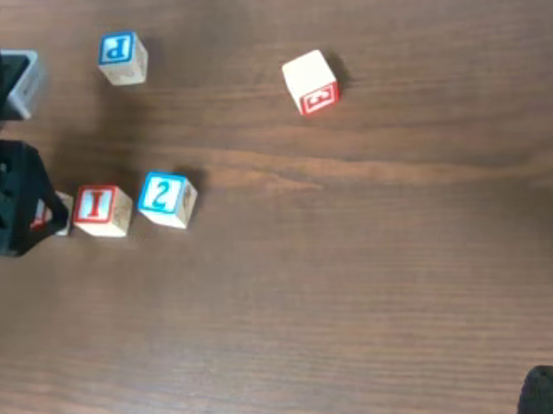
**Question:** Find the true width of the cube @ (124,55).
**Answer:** 39 millimeters.

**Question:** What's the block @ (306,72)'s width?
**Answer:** 32 millimeters.

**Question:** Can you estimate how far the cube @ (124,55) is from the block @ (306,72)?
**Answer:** 146 millimeters.

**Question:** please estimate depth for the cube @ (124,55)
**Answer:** 429 millimeters.

